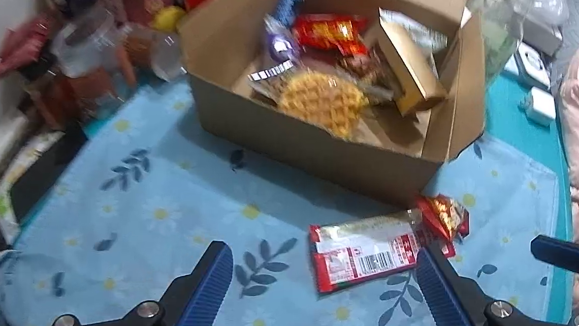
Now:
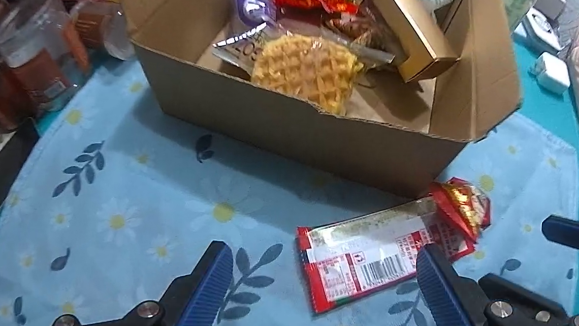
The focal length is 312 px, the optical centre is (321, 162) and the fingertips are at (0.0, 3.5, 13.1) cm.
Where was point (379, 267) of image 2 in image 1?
[373, 260]
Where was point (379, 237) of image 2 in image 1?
[375, 236]
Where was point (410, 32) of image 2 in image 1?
[406, 74]
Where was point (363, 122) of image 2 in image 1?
[366, 146]
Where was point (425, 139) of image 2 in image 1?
[412, 160]
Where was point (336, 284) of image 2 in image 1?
[338, 270]
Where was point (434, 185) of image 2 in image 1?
[420, 197]
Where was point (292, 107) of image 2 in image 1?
[310, 131]
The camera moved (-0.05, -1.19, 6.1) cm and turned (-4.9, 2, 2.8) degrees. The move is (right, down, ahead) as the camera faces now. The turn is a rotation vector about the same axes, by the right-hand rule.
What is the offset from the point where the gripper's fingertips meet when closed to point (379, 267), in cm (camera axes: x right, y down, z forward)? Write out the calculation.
In image 1: (373, 260)
Lens distortion: small
With the camera's turn undone = (373, 260) rotated by (4.9, -2, -2.8) degrees = (365, 229)
Disparity in y = 229 - 267 = -38 px
Pixels from centre = 229 - 162 = 67 px
Depth = (focal length * move down - pixels from centre * move ahead) / disparity = (312 * (-1.19) - 67 * 6.1) / (-38) = (-371.28 - 408.7) / (-38) = -779.98 / (-38) = 20.5 cm
Right of the camera: about 4.1 cm
Down from the camera: about 7.3 cm
From the fingertips = (right, down, depth) - fingertips = (4.1, 7.3, 20.5) - (0.0, 3.5, 13.1) = (4.1, 3.8, 7.4) cm
Would closing now pinch that exact spot? no
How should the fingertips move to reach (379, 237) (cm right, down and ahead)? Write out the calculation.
In image 1: (375, 236)
Lens distortion: small
With the camera's turn undone = (375, 236) rotated by (4.9, -2, -2.8) degrees = (366, 206)
Disparity in y = 206 - 237 = -31 px
Pixels from centre = 206 - 162 = 44 px
Depth = (focal length * move down - pixels from centre * move ahead) / disparity = (312 * (-1.19) - 44 * 6.1) / (-31) = (-371.28 - 268.4) / (-31) = -639.68 / (-31) = 20.6 cm
Right of the camera: about 4.0 cm
Down from the camera: about 5.1 cm
From the fingertips = (right, down, depth) - fingertips = (4.0, 5.1, 20.6) - (0.0, 3.5, 13.1) = (4.0, 1.6, 7.5) cm
Would closing now pinch that exact spot? no
